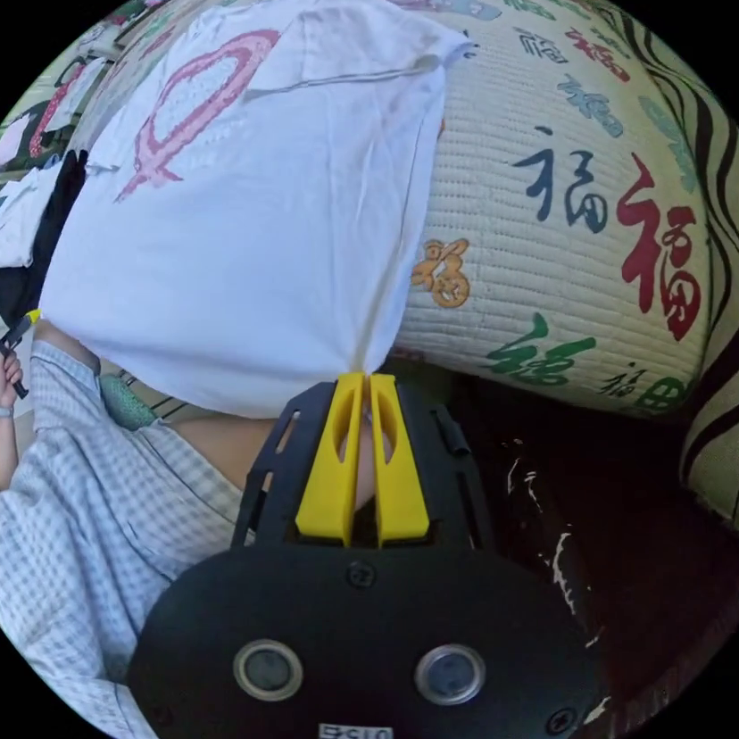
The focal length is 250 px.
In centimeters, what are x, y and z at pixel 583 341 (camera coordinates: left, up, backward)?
(-18.5, 2.7, -17.3)

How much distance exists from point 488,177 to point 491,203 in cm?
2.3

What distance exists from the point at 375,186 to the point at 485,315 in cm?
12.7

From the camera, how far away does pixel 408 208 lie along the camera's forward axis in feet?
0.519

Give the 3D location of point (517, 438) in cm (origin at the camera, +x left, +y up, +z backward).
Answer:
(-15.3, -6.9, -22.9)

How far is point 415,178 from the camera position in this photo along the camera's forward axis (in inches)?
6.03

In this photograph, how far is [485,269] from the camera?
0.168 metres

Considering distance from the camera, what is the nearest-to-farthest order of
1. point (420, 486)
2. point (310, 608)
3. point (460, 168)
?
point (310, 608) < point (420, 486) < point (460, 168)

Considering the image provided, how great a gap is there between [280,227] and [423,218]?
111mm

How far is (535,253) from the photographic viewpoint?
0.508 feet

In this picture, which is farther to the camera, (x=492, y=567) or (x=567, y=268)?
(x=567, y=268)

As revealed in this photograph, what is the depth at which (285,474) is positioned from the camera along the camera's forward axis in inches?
2.76

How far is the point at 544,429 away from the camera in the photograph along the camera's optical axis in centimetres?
22.2

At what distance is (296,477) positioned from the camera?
0.069m

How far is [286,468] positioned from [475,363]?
0.199 m

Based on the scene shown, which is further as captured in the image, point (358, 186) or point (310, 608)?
point (358, 186)

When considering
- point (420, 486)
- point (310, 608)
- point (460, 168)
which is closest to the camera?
point (310, 608)

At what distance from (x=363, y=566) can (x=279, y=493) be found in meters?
0.032

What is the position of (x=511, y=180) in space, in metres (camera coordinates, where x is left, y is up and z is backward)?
(-0.108, 0.143, -0.143)

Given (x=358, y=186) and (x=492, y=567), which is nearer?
(x=492, y=567)

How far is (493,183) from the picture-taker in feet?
0.480

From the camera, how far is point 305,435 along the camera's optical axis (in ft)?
0.273

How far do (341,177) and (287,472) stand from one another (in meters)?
0.199
